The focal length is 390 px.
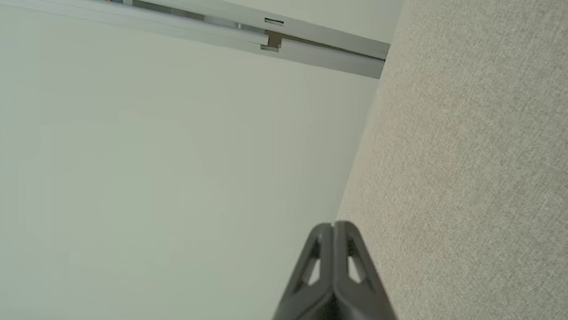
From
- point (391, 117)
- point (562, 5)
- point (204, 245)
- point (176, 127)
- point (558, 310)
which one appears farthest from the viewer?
point (204, 245)

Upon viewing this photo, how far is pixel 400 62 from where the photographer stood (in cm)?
38.5

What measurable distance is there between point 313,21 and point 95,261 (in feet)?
2.606

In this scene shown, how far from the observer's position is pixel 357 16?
76.2 cm

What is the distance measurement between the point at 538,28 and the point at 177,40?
2.265 ft

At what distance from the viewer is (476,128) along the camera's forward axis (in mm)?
233

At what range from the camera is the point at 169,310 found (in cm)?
112.4

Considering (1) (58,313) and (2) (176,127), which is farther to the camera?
(1) (58,313)

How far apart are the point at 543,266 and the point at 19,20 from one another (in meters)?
0.884

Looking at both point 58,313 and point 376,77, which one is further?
point 58,313

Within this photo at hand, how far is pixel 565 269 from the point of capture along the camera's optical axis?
15.6 cm

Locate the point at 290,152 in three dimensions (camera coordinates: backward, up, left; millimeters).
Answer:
(-901, 15, -17)

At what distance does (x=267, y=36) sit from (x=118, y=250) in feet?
2.128

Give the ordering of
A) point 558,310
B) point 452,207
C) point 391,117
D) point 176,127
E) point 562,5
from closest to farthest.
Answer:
point 558,310 < point 562,5 < point 452,207 < point 391,117 < point 176,127

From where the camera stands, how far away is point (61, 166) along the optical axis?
88.8 centimetres

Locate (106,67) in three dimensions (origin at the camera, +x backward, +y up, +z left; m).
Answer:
(-0.799, 0.175, 0.339)

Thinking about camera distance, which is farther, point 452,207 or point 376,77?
point 376,77

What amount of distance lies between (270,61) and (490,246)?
0.663 metres

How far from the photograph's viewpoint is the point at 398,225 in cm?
31.2

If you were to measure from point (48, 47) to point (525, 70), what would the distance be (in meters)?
0.819

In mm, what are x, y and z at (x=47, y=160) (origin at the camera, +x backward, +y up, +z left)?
(-879, -2, 504)

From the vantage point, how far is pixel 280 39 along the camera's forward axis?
0.788 meters

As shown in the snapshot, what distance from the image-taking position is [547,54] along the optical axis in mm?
187
